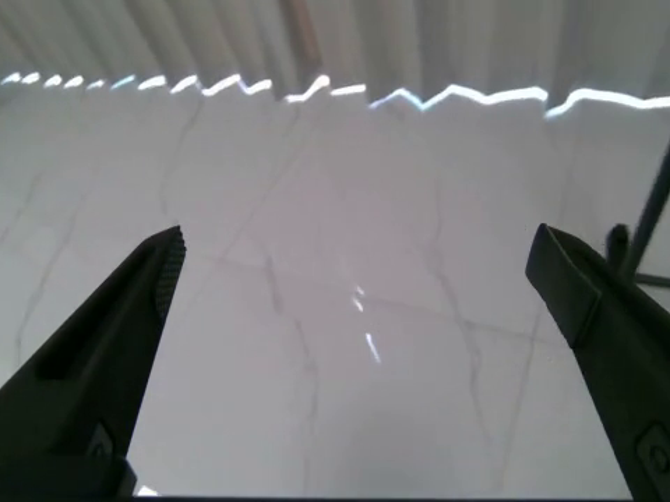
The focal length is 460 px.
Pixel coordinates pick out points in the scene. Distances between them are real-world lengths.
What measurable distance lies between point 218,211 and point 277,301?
40.1 centimetres

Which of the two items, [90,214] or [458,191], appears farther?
[90,214]

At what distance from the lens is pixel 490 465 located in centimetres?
77.7

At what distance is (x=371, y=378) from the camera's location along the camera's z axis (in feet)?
3.00

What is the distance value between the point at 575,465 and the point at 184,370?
79.0 cm

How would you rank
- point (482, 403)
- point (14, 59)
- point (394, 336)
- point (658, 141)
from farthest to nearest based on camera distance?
point (14, 59) > point (658, 141) > point (394, 336) > point (482, 403)

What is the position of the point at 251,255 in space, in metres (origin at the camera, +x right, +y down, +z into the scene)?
(-0.218, 0.014, 1.190)

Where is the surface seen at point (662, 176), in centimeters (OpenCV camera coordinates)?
(46.0, -10.5, 64.1)

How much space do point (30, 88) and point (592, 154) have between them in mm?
2451

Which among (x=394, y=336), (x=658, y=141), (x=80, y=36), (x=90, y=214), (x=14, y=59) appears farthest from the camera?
(x=14, y=59)

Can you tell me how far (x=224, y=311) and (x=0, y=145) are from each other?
1.54 metres

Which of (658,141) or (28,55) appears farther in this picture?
(28,55)

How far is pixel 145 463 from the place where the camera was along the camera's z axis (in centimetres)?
89.4

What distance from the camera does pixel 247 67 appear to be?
1.66 meters

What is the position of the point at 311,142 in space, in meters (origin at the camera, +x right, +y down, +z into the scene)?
(-0.071, -0.341, 1.429)

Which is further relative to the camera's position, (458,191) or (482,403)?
(458,191)

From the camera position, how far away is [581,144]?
1.19m

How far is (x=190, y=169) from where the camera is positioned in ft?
4.86

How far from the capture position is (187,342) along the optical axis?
1.06 metres

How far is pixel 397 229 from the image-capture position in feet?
3.76

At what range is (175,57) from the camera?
5.802 ft

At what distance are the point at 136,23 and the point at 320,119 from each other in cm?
85.5

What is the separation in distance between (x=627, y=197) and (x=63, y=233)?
5.258ft
